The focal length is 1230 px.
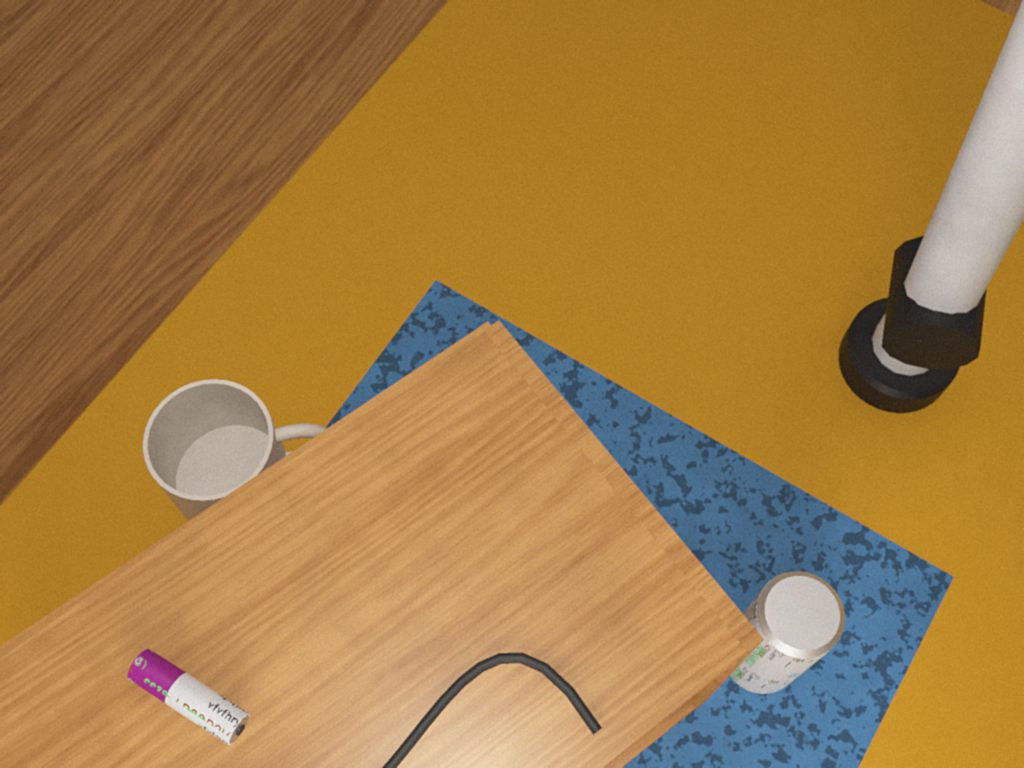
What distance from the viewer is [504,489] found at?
2.279ft

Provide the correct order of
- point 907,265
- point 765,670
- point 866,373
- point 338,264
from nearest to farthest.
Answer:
1. point 765,670
2. point 907,265
3. point 866,373
4. point 338,264

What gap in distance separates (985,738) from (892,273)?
0.325 meters

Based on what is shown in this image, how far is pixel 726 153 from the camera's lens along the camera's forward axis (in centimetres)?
102.8

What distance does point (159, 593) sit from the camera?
2.196ft

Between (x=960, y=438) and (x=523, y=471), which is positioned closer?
(x=523, y=471)

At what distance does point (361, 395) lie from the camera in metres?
0.938

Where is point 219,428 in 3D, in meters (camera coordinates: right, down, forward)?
(-0.219, 0.033, 0.922)

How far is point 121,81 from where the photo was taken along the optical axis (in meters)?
2.131

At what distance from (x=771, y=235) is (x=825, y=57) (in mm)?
188

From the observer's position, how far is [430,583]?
673 mm

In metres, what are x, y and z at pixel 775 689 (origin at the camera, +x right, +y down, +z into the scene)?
(0.178, 0.207, 0.834)

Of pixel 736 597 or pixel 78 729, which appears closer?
pixel 78 729

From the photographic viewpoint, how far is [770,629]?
0.734 m

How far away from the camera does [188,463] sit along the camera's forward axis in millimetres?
911

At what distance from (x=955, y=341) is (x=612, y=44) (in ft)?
1.372

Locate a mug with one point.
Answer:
(213,442)

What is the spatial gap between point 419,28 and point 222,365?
138.0 centimetres
